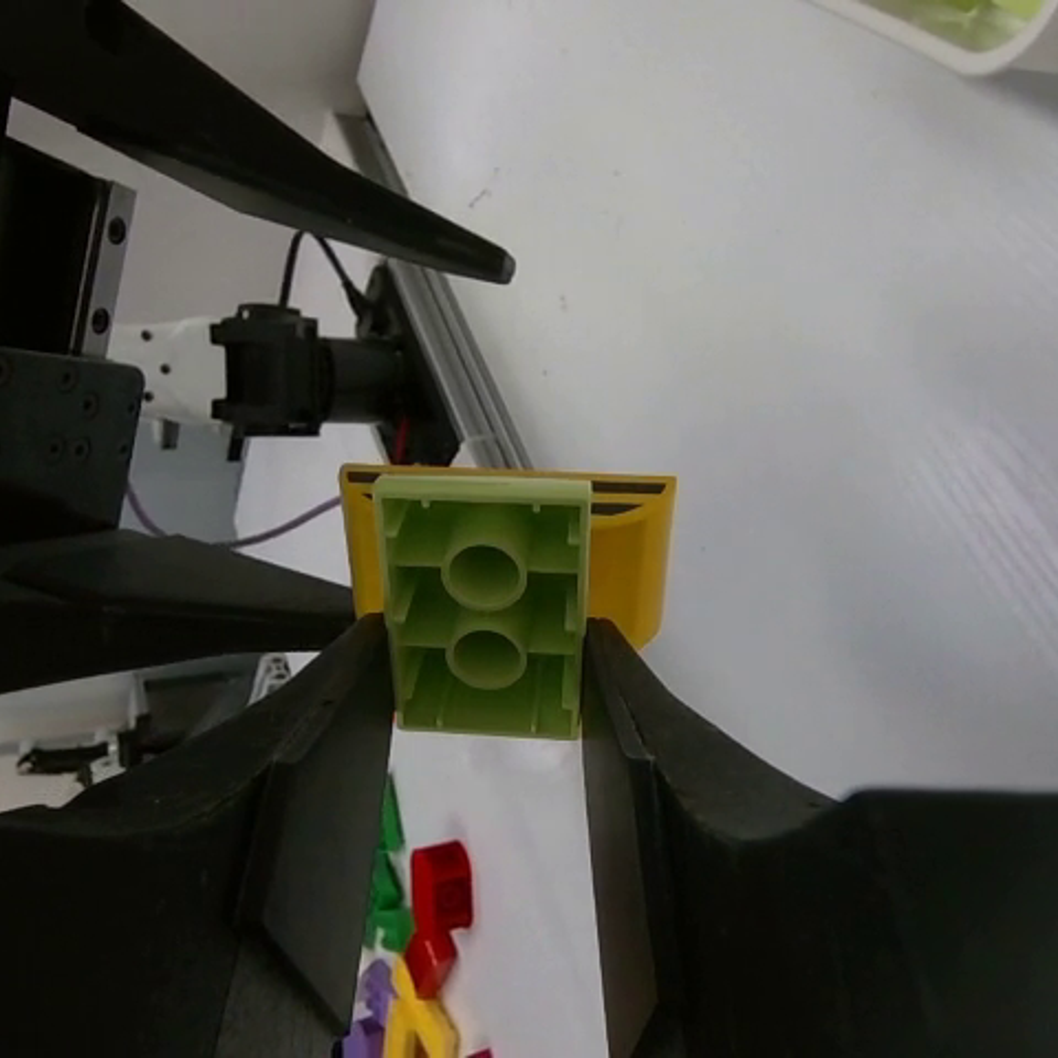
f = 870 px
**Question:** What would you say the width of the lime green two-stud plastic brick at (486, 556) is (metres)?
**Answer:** 0.030 m

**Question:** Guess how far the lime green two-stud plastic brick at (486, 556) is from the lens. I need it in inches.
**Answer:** 5.3 in

